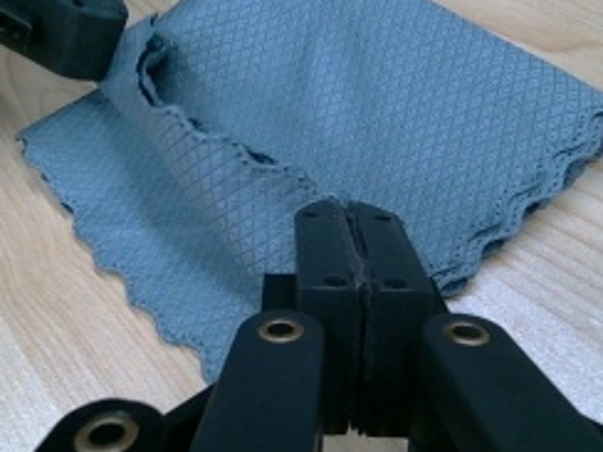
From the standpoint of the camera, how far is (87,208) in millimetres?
145

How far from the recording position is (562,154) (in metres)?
0.11

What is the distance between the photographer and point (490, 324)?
2.78 inches

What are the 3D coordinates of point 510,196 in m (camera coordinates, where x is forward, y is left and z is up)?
(0.110, -0.043, 0.006)

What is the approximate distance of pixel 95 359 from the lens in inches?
4.82

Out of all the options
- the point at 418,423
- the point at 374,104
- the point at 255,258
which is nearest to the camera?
the point at 418,423

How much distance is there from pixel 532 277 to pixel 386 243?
0.174 feet

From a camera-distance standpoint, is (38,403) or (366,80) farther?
(366,80)

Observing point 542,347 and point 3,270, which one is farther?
point 3,270

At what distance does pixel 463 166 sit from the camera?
0.383 feet

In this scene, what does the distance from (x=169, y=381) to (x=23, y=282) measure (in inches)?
2.11

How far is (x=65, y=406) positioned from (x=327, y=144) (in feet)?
0.28

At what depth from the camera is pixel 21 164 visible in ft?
0.53

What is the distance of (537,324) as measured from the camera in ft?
0.37

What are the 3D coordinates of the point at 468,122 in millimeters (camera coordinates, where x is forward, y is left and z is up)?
(123, -38, 24)

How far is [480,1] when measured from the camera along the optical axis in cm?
17.7

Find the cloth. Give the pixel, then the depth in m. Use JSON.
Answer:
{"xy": [369, 70], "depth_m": 0.141}

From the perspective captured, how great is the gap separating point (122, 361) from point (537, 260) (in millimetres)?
97
